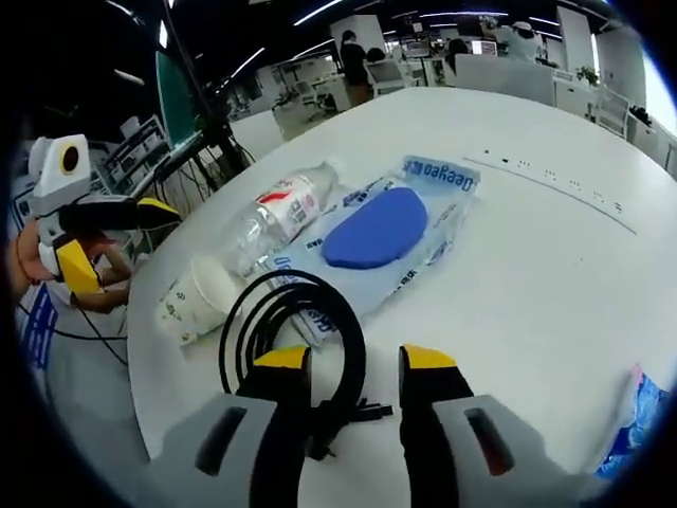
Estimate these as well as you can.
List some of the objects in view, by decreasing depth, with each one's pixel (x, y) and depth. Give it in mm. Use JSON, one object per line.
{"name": "white office chair", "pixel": [307, 92], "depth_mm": 3809}
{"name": "white office chair", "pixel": [385, 76], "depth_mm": 2003}
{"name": "clear plastic bottle", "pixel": [272, 220], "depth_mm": 203}
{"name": "clear plastic packaging bag", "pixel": [446, 189], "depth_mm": 202}
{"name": "blue oval object", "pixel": [386, 228], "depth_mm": 197}
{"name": "coiled black cable", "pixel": [258, 332], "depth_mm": 151}
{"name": "white paper cup", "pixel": [200, 301], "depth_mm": 146}

